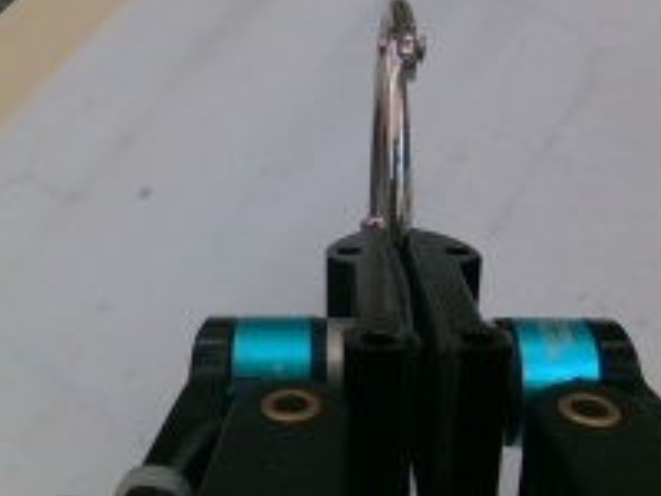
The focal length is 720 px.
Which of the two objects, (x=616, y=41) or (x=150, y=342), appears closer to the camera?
(x=150, y=342)

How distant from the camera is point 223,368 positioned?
86 millimetres

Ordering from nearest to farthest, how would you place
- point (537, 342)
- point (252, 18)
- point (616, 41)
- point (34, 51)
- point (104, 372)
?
point (537, 342), point (104, 372), point (616, 41), point (252, 18), point (34, 51)

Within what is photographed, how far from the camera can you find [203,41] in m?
0.39

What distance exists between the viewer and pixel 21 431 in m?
0.29

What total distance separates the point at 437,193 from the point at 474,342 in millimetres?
254

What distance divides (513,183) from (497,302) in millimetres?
60

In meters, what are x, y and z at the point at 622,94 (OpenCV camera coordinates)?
(0.141, -0.074, 0.348)

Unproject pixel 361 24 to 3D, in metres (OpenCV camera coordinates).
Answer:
(0.016, -0.118, 0.381)

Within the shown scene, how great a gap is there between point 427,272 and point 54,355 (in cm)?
24.8

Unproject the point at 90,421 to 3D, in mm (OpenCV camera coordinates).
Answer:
(-99, 72, 294)

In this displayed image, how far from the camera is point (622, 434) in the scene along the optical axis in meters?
0.07

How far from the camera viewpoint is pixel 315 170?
0.34 m

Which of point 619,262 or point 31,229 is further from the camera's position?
point 31,229

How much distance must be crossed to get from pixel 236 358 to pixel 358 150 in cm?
26.5

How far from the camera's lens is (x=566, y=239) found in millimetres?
315

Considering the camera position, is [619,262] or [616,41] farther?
[616,41]

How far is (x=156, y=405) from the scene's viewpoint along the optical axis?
0.29 metres

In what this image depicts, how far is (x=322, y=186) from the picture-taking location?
337mm

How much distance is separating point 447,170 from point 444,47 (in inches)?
2.93

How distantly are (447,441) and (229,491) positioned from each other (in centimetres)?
3.0

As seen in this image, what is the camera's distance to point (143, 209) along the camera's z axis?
34.0 centimetres

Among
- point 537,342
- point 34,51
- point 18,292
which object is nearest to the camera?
point 537,342
